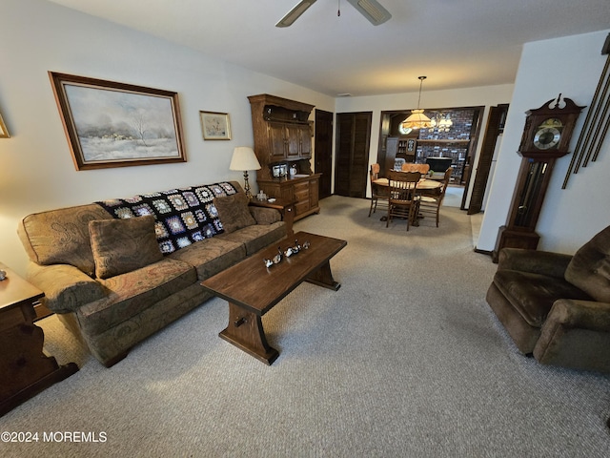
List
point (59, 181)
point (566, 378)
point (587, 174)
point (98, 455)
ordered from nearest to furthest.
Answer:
point (98, 455)
point (566, 378)
point (59, 181)
point (587, 174)

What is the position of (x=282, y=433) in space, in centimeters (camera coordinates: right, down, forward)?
(-11, 103, 122)

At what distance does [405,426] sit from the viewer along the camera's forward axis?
1.24m

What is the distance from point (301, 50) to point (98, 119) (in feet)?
6.93

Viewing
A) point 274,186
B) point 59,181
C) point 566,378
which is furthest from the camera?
point 274,186

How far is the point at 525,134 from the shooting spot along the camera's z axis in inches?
99.0

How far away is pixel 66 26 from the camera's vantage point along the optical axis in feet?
6.19

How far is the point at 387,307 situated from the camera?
84.3 inches

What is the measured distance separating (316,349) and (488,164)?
499 centimetres

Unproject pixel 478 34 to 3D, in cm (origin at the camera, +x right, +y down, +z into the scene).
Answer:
(161, -180, 226)

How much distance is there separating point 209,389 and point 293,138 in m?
3.70

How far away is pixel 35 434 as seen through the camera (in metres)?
1.23

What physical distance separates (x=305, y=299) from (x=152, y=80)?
104 inches

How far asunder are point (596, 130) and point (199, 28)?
3807 millimetres

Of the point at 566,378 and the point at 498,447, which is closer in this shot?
the point at 498,447

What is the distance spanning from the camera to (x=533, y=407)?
4.33 ft

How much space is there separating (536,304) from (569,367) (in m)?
0.40

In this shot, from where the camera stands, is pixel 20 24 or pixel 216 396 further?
pixel 20 24

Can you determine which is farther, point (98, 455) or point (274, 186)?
point (274, 186)

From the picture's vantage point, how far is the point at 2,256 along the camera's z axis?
72.1 inches

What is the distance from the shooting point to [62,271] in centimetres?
163

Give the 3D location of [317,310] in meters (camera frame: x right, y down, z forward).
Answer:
(0.11, 0.71, 2.11)

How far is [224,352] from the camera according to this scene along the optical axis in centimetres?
171
